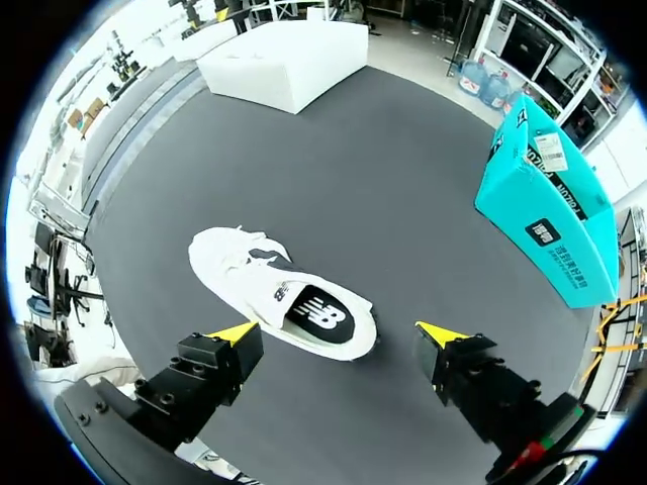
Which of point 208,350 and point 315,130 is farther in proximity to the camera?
point 315,130

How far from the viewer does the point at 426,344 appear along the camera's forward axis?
9.5 cm

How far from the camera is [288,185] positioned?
33.9 centimetres

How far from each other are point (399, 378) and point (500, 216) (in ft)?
1.023

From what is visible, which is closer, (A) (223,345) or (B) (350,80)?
(A) (223,345)

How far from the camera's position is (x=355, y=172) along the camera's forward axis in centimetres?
34.2

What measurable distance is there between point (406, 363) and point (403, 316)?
2.80 inches

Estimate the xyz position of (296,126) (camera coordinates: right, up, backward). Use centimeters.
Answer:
(-8.5, 24.8, -37.4)

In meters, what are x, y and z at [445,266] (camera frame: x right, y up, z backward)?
(0.165, -0.027, -0.298)

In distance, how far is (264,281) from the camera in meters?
0.209

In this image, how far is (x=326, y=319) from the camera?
0.250 meters

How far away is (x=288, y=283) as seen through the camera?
0.683 ft

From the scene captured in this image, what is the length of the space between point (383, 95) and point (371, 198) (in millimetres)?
296

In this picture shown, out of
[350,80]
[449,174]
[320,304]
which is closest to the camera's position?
[320,304]

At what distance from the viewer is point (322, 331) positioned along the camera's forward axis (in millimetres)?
246

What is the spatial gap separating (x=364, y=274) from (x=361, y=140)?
0.246 meters

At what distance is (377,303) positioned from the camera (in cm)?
28.8

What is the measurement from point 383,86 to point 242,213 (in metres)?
0.451

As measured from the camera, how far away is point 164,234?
1.068 ft

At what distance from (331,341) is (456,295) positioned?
0.200m

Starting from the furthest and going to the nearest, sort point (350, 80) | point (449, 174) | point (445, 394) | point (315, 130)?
point (350, 80), point (315, 130), point (449, 174), point (445, 394)

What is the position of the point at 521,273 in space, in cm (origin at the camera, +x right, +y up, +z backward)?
(34.4, -4.6, -28.9)

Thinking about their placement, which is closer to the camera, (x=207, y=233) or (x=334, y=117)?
(x=207, y=233)
